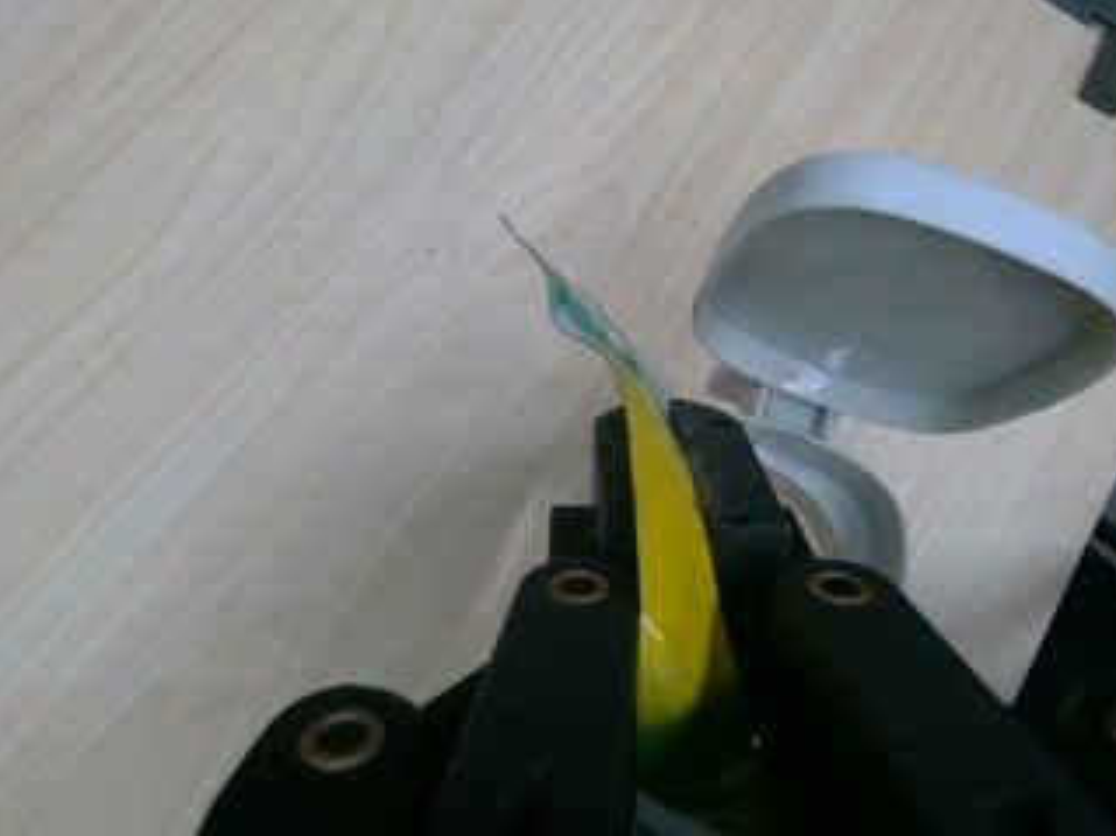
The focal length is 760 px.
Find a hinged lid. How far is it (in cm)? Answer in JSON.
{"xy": [907, 320], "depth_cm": 15.5}
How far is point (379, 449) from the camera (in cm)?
27.6
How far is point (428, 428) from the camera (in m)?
0.280
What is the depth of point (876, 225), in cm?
13.0
